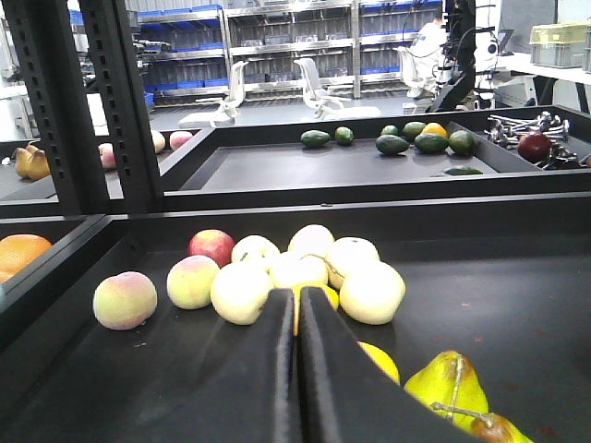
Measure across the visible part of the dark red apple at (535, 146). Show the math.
True span: about 7.4 cm
Endpoints: (520, 139), (548, 153)
Span in the image = sqrt((548 - 520)^2 + (153 - 139)^2) = 31 px
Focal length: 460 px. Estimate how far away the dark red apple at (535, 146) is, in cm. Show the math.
Distance from the camera = focal length * true span / span in the image = 460 * 7.4 / 31 = 109.8 cm
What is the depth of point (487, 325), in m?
0.569
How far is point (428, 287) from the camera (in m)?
0.663
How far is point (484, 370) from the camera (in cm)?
49.5
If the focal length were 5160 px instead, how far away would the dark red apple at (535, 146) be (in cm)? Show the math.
Distance from the camera = focal length * true span / span in the image = 5160 * 7.4 / 31 = 1231.7 cm
